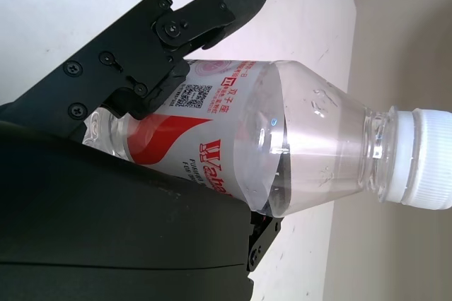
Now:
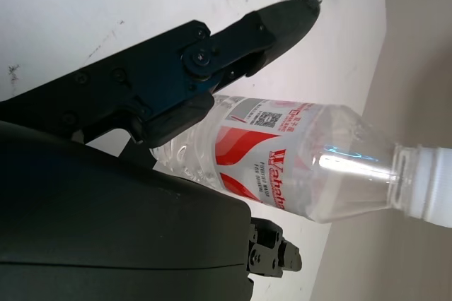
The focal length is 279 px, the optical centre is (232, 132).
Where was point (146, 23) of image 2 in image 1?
[20, 3]
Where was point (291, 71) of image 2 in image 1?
[243, 57]
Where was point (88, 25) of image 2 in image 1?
out of view
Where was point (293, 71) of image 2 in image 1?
[246, 57]
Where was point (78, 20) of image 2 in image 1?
out of view
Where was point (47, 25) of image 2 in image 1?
out of view
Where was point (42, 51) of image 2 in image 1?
out of view
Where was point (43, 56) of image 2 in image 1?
out of view
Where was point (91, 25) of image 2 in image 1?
out of view
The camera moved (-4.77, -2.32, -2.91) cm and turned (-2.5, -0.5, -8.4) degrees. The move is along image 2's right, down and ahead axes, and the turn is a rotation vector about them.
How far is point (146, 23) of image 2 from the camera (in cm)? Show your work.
In image 1: (20, 3)
Lens distortion: small
Corrected for the turn = (20, 3) rotated by (2.5, 0.5, 8.4) degrees = (41, -41)
Disparity in x = 41 − 146 = -105 px
Pixels from centre = 41 − 232 = -191 px
Depth = (focal length × move right − pixels from centre × move ahead) ÷ disparity = (279 × (-4.77) − (-191) × (-2.91)) ÷ (-105) = (-1330.83 − 555.81) ÷ (-105) = -1886.64 ÷ (-105) = 18.0 cm
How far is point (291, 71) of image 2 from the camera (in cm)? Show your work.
In image 1: (243, 57)
Lens distortion: small
Corrected for the turn = (243, 57) rotated by (2.5, 0.5, 8.4) degrees = (257, 46)
Disparity in x = 257 − 291 = -34 px
Pixels from centre = 257 − 232 = 25 px
Depth = (focal length × move right − pixels from centre × move ahead) ÷ disparity = (279 × (-4.77) − 25 × (-2.91)) ÷ (-34) = (-1330.83 − (-72.75)) ÷ (-34) = -1258.08 ÷ (-34) = 37.0 cm
